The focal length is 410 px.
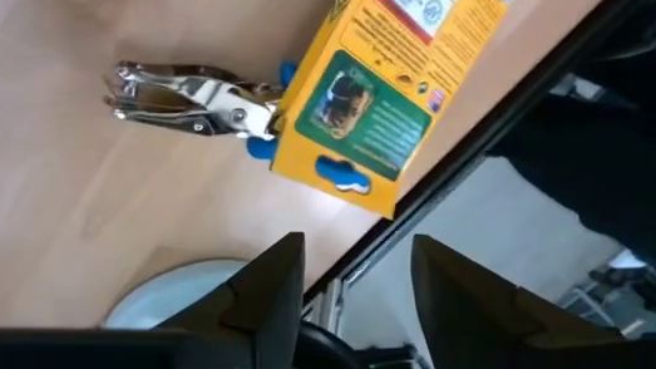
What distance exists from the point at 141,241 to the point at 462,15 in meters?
0.185

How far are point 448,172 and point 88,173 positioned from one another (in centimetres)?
23.2

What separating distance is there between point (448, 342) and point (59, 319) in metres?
0.213

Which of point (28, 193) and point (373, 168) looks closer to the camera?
point (28, 193)

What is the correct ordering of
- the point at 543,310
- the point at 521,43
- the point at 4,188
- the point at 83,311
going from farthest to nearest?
the point at 521,43 > the point at 83,311 > the point at 4,188 > the point at 543,310

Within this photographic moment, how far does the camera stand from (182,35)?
144mm

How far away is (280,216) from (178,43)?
0.405ft

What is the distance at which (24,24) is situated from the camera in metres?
0.119

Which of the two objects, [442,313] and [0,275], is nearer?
[442,313]

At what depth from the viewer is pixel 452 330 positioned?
8.0cm

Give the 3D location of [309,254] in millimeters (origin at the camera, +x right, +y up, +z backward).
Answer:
(-13, -49, -289)

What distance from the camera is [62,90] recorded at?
5.38 inches

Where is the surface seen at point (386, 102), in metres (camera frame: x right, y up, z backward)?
(0.026, 0.036, -0.178)

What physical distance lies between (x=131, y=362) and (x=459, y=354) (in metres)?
0.062

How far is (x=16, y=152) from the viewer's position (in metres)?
0.143

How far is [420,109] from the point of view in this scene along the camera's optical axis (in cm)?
19.0

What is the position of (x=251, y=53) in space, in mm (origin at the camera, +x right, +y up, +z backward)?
(-31, 53, -162)

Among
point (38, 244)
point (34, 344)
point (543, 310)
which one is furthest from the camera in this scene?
point (38, 244)

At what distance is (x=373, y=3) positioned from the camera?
0.499 ft

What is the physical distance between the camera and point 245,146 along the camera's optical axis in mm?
193

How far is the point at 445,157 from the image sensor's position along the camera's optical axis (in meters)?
0.299

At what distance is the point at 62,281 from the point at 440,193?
0.250m
